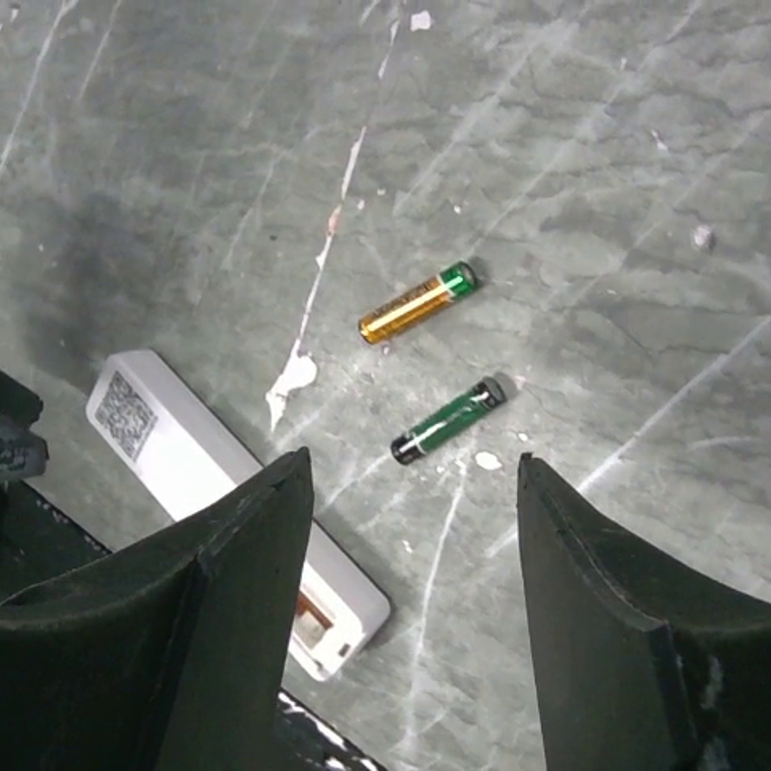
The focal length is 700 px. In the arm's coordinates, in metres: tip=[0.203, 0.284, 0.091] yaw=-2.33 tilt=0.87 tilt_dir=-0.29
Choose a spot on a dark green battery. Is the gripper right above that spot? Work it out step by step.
Dark green battery: pixel (479, 400)
Where the gripper would land: (542, 413)
Gap right in the picture ≈ -0.018 m
Gap up in the picture ≈ 0.004 m
Picture right, in the arm's axes = (cos(yaw), sin(yaw)) = (cos(-2.33), sin(-2.33)) = (-0.688, -0.725)
Picture up, in the arm's axes = (-sin(yaw), cos(yaw)) = (0.725, -0.688)
Move = gap right × picture right + gap up × picture up = -0.018 × (-0.688, -0.725) + 0.004 × (0.725, -0.688) = (0.015, 0.010) m
Goal = tip + move = (0.203, 0.284) + (0.015, 0.010) = (0.218, 0.294) m
Distance to move = √(0.015² + 0.010²) = 0.018 m
Lined up (within 0.02 m)? 0.018 < 0.02, so yes
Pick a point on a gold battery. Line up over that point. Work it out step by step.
Gold battery: pixel (452, 285)
Where the gripper would land: (542, 413)
Gap right in the picture ≈ -0.026 m
Gap up in the picture ≈ 0.040 m
Picture right, in the arm's axes = (cos(yaw), sin(yaw)) = (cos(-2.33), sin(-2.33)) = (-0.688, -0.725)
Picture up, in the arm's axes = (-sin(yaw), cos(yaw)) = (0.725, -0.688)
Move = gap right × picture right + gap up × picture up = -0.026 × (-0.688, -0.725) + 0.040 × (0.725, -0.688) = (0.047, -0.009) m
Goal = tip + move = (0.203, 0.284) + (0.047, -0.009) = (0.250, 0.275) m
Distance to move = √(0.047² + (-0.009)²) = 0.048 m
Already lined up (within 0.02 m)? 0.048 ≥ 0.02, so no
